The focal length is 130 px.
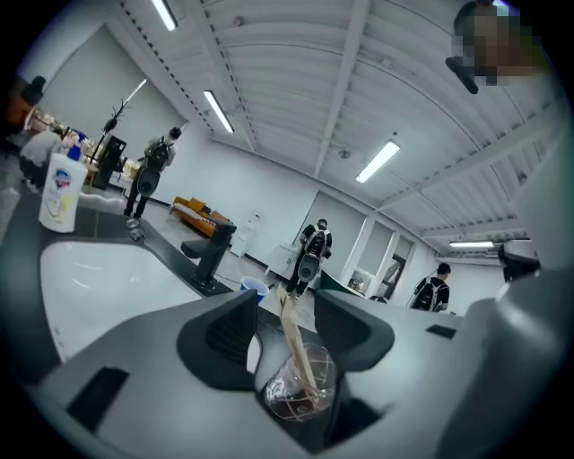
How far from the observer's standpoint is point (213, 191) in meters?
3.546

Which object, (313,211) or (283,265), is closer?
(283,265)

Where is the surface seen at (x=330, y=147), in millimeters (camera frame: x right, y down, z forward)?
(836, -1561, 2342)

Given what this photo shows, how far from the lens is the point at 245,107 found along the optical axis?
2.123 metres

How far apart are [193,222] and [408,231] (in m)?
5.991

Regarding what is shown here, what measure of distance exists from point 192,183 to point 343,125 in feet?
13.821

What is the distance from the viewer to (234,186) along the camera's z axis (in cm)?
355.4

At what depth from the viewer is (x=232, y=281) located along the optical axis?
183.7cm

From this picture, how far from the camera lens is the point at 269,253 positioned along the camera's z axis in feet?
11.080

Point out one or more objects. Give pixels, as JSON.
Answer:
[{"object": "toothbrush", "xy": [293, 337]}, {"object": "cup", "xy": [295, 394]}]

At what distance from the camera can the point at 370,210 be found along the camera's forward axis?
3.458 metres

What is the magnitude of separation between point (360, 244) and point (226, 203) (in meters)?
3.810

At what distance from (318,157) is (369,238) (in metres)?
2.590

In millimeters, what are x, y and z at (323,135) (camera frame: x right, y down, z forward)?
(649, -1666, 2135)

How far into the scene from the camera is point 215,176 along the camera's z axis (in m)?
3.584

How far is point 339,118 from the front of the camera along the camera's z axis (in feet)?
5.364

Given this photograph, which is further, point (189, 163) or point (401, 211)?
point (189, 163)

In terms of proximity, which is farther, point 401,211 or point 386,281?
point 386,281
